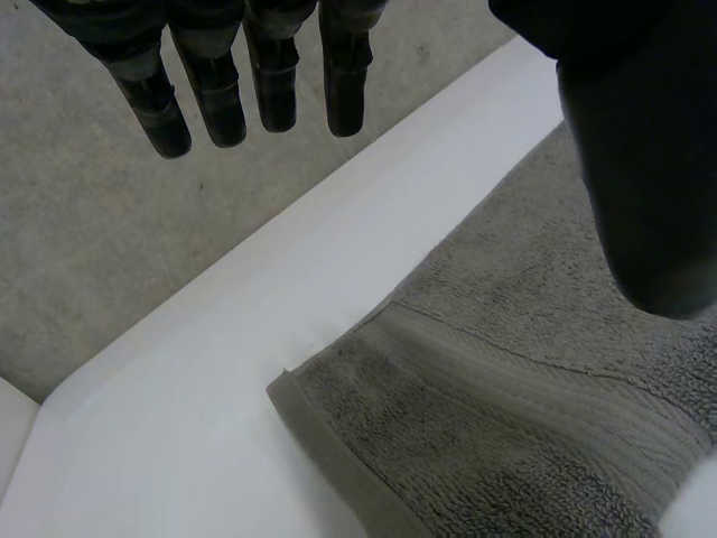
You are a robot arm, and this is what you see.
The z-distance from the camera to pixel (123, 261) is 61cm.
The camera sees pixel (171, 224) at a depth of 62cm.
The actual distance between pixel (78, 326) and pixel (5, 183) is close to 20cm.
